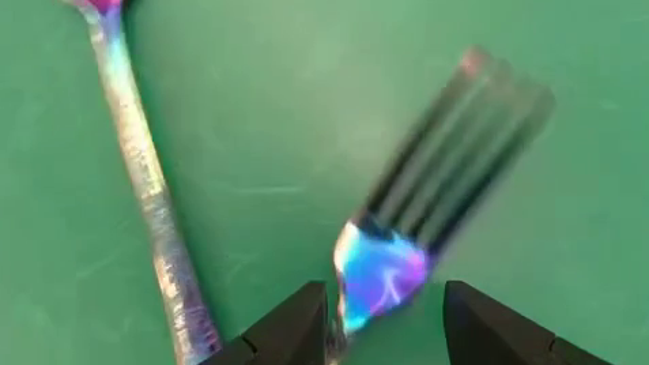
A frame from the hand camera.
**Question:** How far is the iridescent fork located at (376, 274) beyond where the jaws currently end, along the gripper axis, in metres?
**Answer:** 0.015m.

